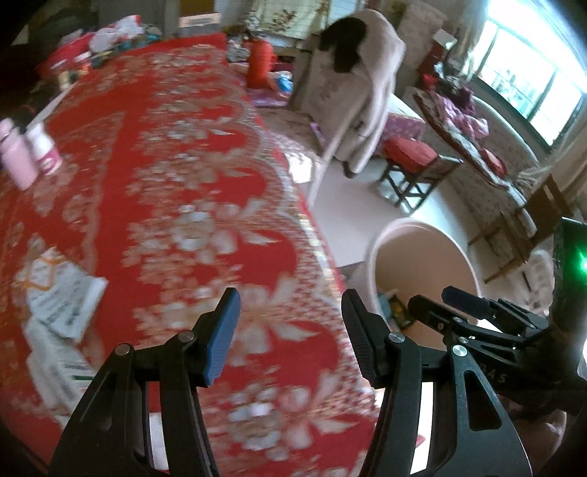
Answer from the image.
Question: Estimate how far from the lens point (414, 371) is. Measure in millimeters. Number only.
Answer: 56

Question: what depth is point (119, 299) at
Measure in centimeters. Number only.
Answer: 17.5

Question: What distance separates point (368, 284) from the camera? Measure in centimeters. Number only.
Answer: 28.7

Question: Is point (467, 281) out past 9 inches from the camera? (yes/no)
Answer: yes

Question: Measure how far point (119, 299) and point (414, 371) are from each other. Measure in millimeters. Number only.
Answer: 244

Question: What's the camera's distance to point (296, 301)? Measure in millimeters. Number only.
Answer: 211

